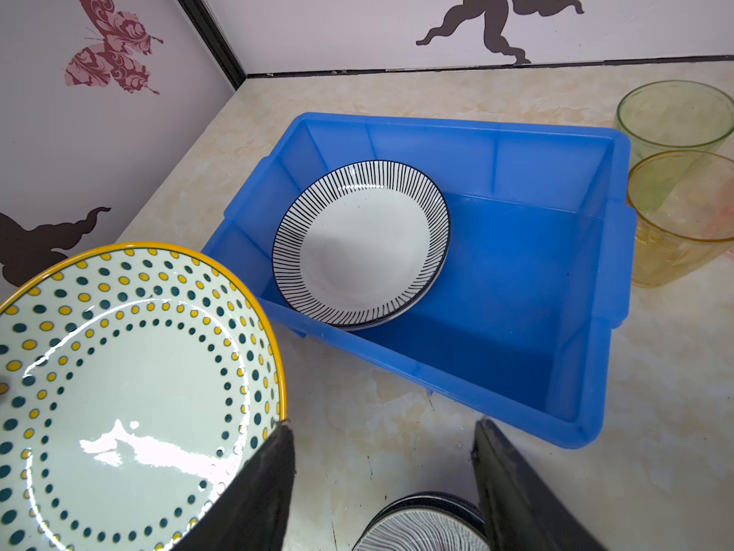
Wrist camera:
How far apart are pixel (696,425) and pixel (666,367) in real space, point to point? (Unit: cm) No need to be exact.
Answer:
4
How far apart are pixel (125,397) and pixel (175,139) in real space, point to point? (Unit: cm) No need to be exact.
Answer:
63
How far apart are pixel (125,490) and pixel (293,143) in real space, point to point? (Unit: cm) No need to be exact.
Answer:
35
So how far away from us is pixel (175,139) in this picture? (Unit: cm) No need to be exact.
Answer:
67
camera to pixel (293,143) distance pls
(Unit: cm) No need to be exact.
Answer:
39
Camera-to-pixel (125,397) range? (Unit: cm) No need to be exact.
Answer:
21
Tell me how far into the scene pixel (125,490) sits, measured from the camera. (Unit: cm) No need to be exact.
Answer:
20
